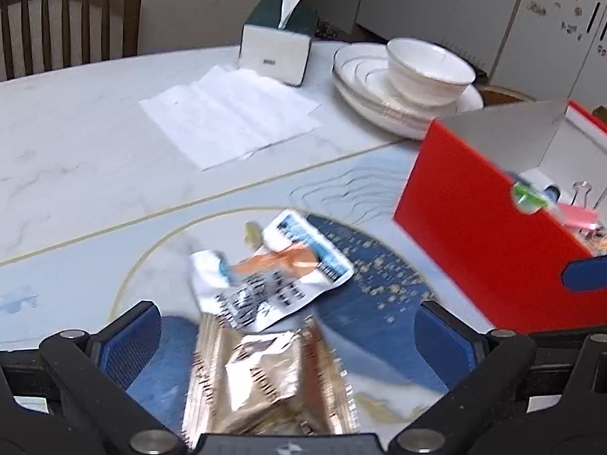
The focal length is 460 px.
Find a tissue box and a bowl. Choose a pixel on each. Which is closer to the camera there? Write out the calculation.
Tissue box: pixel (277, 40), depth ≈ 54.5 cm
Bowl: pixel (421, 79), depth ≈ 48.3 cm
Depths: 48.3 < 54.5
Closer: bowl
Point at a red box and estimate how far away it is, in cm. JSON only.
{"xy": [482, 244], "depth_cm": 33.0}
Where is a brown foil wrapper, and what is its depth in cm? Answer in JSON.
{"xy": [269, 381], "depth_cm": 23.0}
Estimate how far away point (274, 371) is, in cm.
23.4
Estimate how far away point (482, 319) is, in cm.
33.9
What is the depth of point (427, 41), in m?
2.307
